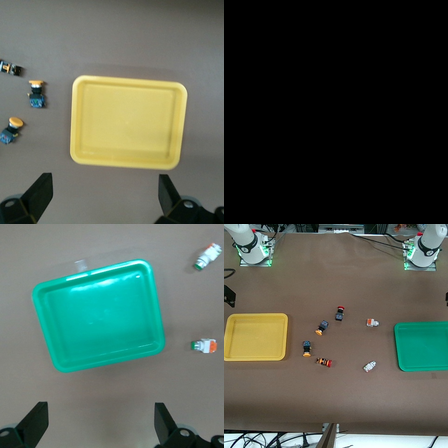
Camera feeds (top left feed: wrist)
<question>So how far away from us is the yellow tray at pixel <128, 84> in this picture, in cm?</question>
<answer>52.3 centimetres</answer>
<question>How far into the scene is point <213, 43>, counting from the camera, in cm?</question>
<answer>51.5 centimetres</answer>
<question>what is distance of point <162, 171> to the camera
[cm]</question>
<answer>57.2 centimetres</answer>
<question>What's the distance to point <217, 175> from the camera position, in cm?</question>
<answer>56.6 centimetres</answer>
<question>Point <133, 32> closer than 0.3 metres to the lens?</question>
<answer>no</answer>
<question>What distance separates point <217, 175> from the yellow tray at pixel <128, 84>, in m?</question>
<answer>0.411 metres</answer>
